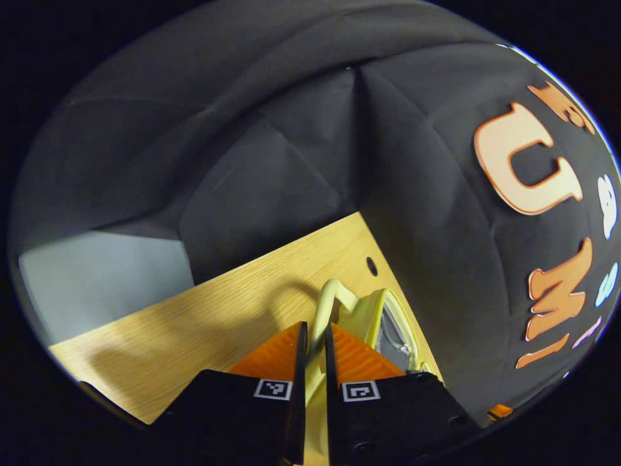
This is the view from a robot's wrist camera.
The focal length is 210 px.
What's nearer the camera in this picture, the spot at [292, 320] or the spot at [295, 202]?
the spot at [292, 320]
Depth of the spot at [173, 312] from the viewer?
12.5 centimetres
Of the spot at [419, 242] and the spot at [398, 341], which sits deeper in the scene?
the spot at [419, 242]
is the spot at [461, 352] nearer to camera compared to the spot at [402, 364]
nope
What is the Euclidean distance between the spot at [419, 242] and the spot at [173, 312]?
60.9 centimetres
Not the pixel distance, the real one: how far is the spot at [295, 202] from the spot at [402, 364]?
59.9 centimetres
